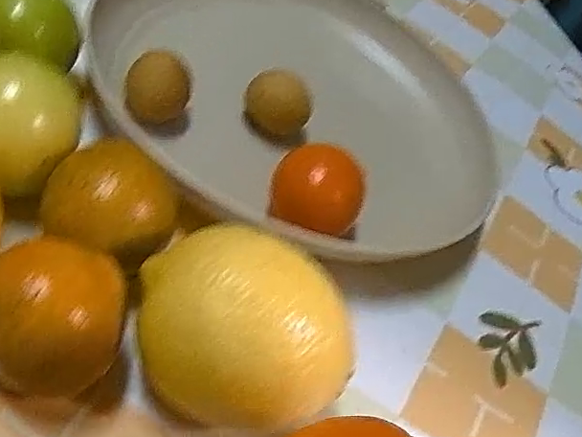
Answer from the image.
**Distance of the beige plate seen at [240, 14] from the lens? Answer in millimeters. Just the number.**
334

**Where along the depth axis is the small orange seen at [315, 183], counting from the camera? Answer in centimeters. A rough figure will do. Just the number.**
25

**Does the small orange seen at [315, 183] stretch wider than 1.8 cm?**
yes

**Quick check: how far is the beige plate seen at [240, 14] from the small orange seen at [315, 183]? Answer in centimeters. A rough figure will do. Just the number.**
14

